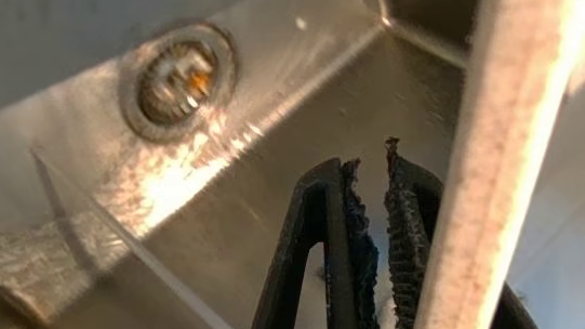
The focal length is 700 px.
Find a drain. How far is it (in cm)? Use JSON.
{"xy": [181, 67], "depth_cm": 60.9}
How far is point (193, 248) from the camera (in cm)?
65.4
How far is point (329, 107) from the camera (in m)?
0.710
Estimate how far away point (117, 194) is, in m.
0.631
